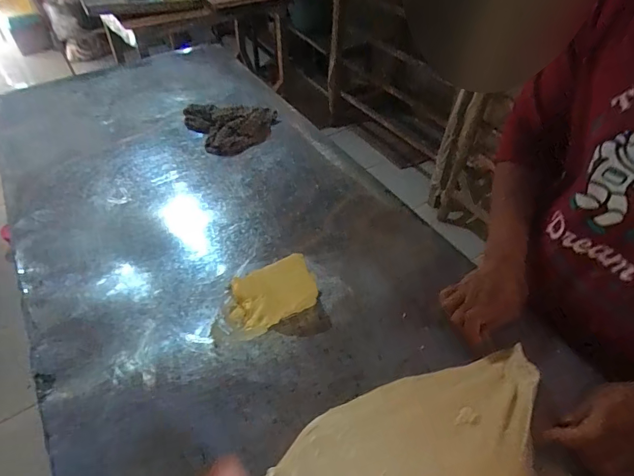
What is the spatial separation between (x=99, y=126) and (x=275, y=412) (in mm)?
895

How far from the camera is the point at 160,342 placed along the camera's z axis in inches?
21.72

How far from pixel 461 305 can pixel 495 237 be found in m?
0.140

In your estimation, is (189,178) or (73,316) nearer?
(73,316)

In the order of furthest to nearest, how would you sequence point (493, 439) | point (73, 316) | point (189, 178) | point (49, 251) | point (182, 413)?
point (189, 178) → point (49, 251) → point (73, 316) → point (182, 413) → point (493, 439)

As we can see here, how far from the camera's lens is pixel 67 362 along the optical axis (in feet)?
1.746

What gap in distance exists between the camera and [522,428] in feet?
1.487

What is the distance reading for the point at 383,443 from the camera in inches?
16.47

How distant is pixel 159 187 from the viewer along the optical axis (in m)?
0.816

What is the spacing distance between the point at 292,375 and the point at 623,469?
38.9cm

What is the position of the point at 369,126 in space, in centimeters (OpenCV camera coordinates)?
(35.5, -75.2, 268.9)

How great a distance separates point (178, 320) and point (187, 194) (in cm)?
29.7

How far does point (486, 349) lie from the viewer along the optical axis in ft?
1.750

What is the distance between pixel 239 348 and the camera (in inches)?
21.52

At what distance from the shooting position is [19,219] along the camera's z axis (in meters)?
0.721

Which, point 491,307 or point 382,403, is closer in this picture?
point 382,403

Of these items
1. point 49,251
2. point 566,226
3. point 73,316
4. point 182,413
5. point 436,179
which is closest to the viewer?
point 182,413

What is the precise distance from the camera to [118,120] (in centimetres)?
101.2

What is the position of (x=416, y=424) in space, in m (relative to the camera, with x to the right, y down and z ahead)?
(0.108, 0.202, 0.433)

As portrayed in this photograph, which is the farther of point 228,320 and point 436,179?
point 436,179

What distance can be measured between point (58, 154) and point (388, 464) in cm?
97.5

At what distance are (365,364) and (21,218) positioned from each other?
662 mm

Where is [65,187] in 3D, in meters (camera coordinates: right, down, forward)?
(-0.517, -0.103, 0.820)
